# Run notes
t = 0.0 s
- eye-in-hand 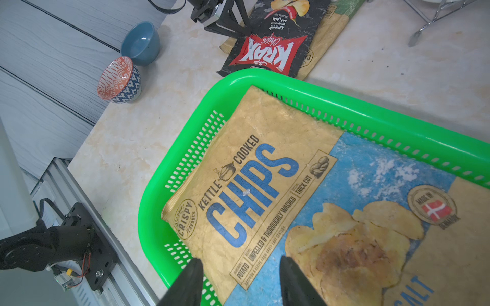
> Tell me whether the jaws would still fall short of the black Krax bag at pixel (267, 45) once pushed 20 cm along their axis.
yes
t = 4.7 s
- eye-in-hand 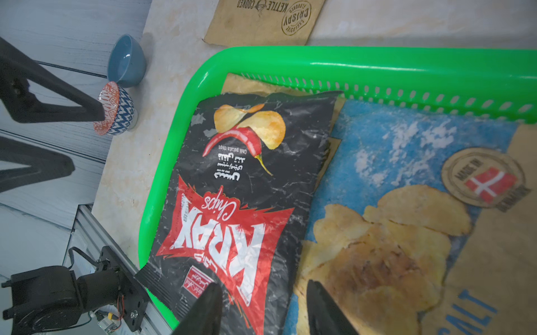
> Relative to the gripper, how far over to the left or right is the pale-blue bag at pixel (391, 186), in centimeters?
right: 7.3 cm
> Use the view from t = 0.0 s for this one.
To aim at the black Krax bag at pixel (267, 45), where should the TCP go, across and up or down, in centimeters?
right: 4.5 cm / up: 12.9 cm
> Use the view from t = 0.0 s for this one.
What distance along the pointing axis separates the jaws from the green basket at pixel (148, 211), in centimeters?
~11.4 cm
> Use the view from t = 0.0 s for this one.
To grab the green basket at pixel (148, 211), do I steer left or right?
left
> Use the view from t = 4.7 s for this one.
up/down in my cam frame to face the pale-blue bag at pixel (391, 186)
up
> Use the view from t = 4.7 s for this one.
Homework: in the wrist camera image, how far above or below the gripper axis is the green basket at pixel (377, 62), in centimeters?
up: 9.6 cm
